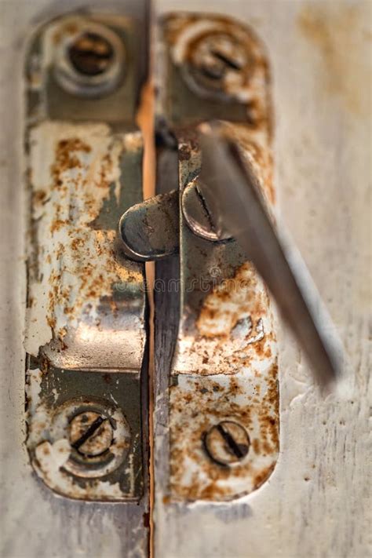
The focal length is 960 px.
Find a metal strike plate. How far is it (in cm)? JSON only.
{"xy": [85, 261], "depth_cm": 12.1}
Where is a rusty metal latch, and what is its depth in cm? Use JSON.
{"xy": [155, 228], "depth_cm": 12.0}
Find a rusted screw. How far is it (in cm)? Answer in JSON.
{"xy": [217, 64], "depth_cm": 13.7}
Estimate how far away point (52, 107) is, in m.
0.14
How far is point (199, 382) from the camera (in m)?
0.12
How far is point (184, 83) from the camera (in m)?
0.14
